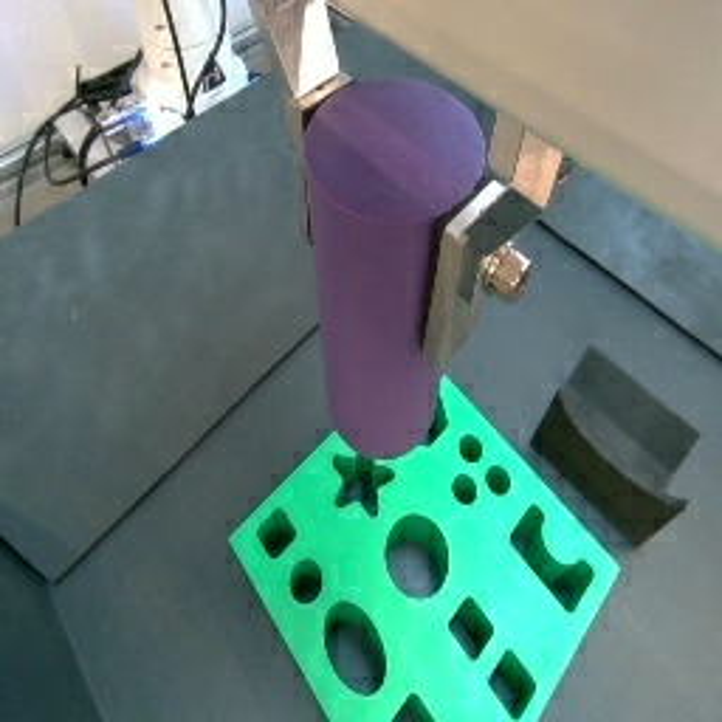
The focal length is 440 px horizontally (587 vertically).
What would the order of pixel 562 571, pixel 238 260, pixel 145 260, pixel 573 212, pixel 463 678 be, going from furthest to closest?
pixel 573 212
pixel 238 260
pixel 145 260
pixel 562 571
pixel 463 678

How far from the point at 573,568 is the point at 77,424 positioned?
1.445 ft

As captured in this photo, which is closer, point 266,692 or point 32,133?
point 266,692

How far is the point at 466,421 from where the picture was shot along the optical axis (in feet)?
1.373

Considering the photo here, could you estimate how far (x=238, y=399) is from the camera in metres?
0.480

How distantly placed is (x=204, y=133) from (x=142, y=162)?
64mm

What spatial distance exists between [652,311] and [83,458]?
0.648 meters

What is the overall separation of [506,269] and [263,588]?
0.301 m

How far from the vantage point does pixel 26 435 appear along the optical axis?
366 millimetres

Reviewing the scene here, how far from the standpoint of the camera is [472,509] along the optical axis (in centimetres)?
38.0

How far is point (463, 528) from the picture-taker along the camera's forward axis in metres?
0.372

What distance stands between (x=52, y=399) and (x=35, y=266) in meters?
0.085

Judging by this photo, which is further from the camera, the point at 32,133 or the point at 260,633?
the point at 32,133

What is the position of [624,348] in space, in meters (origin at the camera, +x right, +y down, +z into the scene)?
(0.325, -0.014, 0.523)

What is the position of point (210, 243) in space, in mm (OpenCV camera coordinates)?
(-146, -92, 452)

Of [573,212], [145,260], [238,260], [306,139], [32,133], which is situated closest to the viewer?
[306,139]

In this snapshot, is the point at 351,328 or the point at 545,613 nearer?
the point at 351,328

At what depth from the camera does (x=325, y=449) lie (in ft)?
1.322

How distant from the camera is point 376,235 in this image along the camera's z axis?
0.111 m

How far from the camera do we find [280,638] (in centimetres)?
37.7

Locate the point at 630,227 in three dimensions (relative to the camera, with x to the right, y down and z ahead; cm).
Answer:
(39.1, -14.5, 61.6)

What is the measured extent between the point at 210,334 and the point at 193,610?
200mm

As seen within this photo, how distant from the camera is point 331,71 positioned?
133 millimetres
